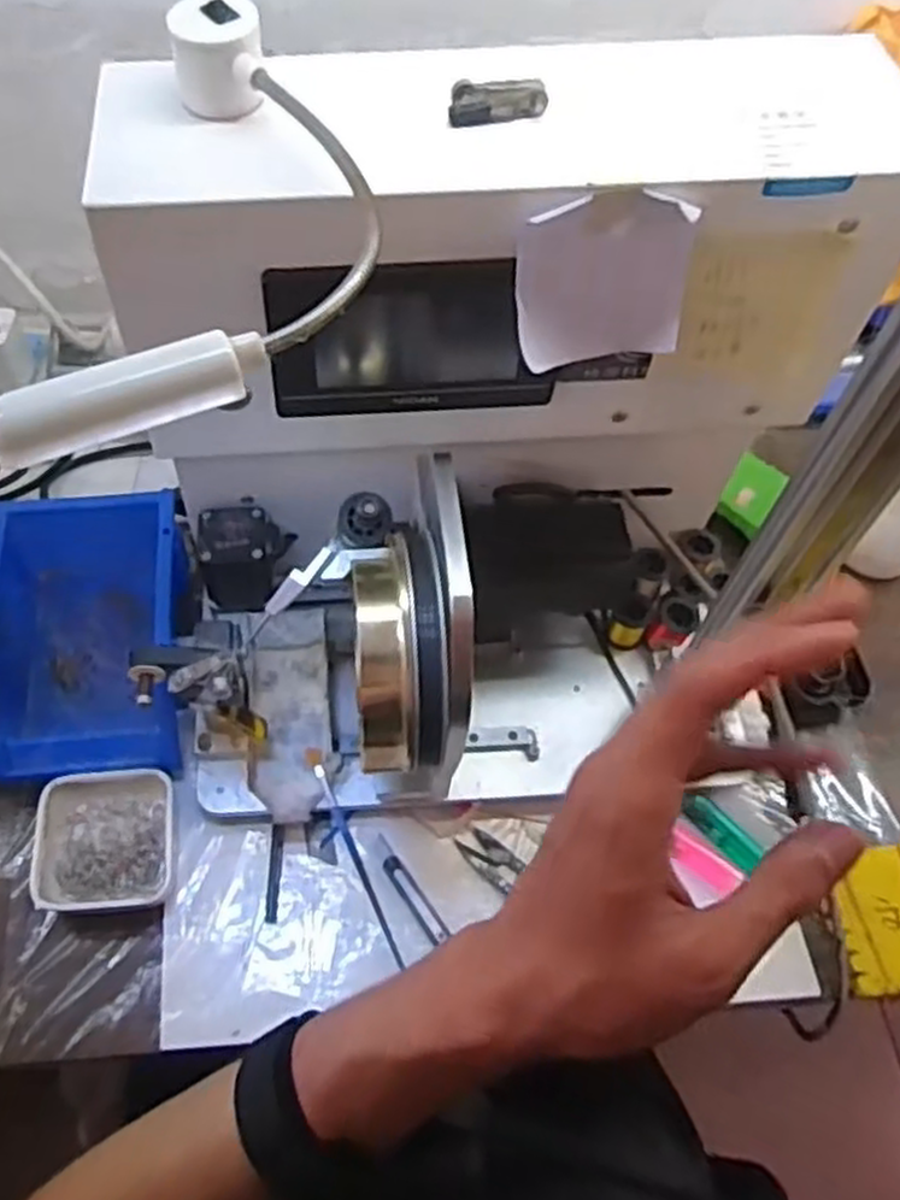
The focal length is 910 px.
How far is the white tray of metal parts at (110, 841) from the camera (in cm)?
56.4
